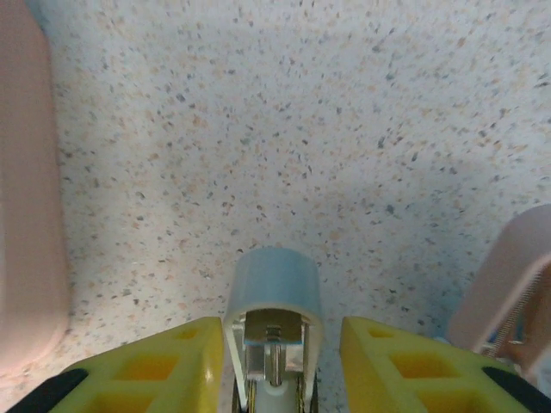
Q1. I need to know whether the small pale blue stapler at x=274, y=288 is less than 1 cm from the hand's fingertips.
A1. no

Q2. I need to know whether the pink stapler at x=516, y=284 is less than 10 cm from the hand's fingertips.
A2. yes

